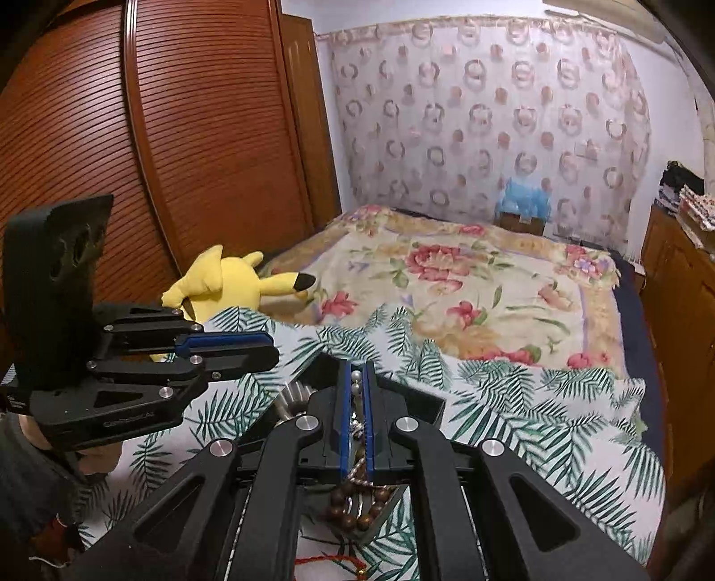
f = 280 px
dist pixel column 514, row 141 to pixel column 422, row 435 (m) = 1.92
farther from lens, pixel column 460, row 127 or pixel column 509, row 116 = pixel column 460, row 127
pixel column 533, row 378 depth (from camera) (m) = 0.50
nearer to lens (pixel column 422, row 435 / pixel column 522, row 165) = pixel column 422, row 435
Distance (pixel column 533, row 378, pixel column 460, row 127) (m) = 1.66
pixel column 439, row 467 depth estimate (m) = 0.06
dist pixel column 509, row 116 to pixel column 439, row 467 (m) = 1.94
